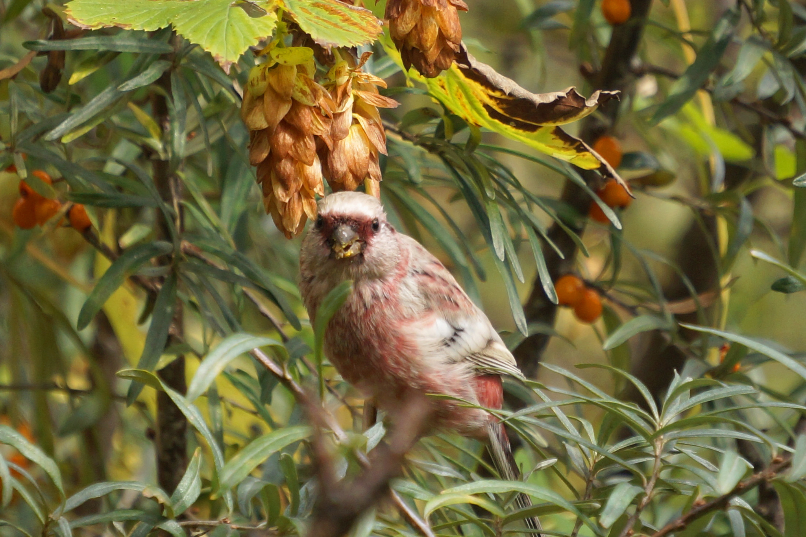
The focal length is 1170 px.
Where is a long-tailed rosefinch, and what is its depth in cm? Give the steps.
Location: (406, 322)
Edge pixels: (319, 203), (539, 527)
Size in the image = √((539 − 319)² + (527 − 203)²) = 392 px
True size ≈ 13.2 cm
Depth = focal length × true size ÷ size in the image = 1170 × 13.2 ÷ 392 = 39.4 cm
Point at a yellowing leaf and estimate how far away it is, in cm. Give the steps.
Location: (516, 109)
Edge pixels: (386, 50), (620, 178)
Size in the image = √((620 − 386)² + (178 − 50)²) = 267 px
True size ≈ 7.4 cm
Depth = focal length × true size ÷ size in the image = 1170 × 7.4 ÷ 267 = 32.4 cm
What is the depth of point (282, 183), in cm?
30.6
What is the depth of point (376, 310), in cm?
39.2
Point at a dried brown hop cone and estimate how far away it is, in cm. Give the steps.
Location: (288, 135)
Edge pixels: (283, 48), (291, 237)
Size in the image = √((291 − 283)² + (237 − 48)²) = 189 px
True size ≈ 4.9 cm
Depth = focal length × true size ÷ size in the image = 1170 × 4.9 ÷ 189 = 30.3 cm
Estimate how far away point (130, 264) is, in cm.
35.6
